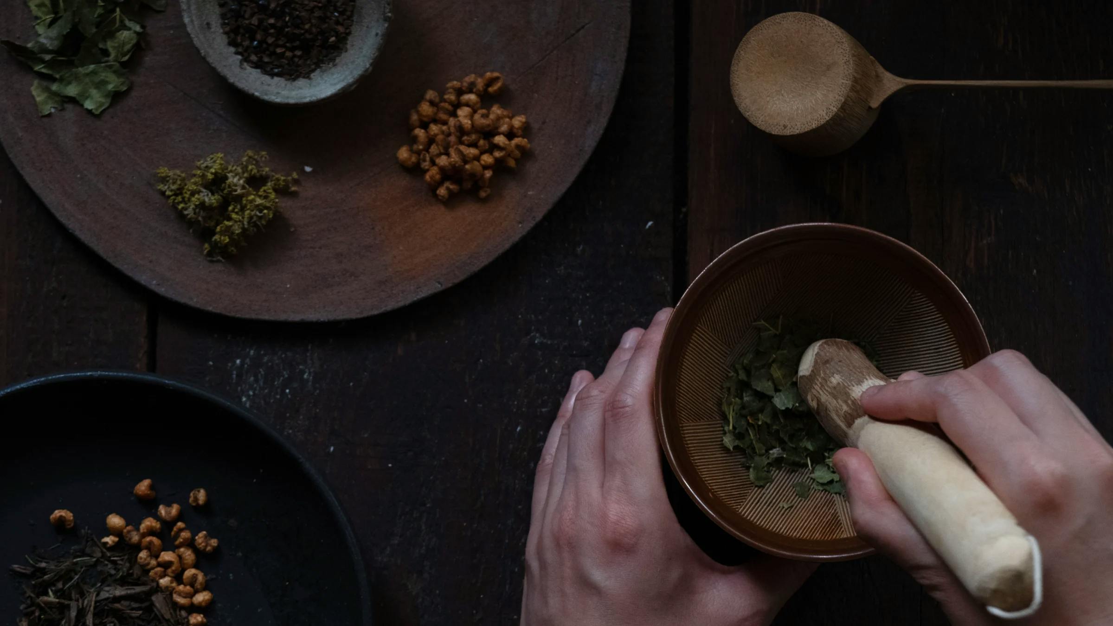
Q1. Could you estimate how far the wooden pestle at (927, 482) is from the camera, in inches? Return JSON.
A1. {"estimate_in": 20.6}

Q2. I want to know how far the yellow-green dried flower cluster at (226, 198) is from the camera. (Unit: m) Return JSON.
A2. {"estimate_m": 0.773}

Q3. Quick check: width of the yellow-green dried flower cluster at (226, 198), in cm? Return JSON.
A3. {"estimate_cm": 6.0}

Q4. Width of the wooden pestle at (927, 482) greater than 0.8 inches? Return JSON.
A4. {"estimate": true}

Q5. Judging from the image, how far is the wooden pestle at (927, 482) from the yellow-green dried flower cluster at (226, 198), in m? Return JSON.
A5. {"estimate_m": 0.447}

